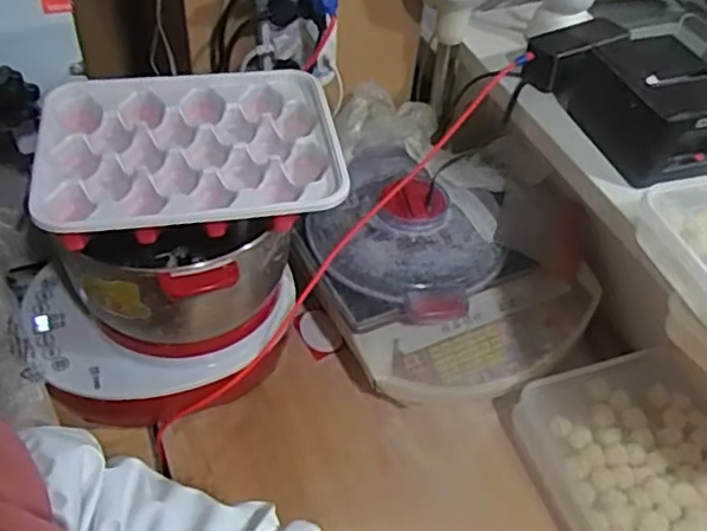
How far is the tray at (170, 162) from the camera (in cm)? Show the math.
Endpoints: (32, 164), (340, 143)
Real size: about 30.5 cm
Apparent size = sqrt((340 - 32)^2 + (164 - 143)^2) = 309 px
Focal length: about 720 px
Distance = focal length * real size / apparent size = 720 * 30.5 / 309 = 71.1 cm
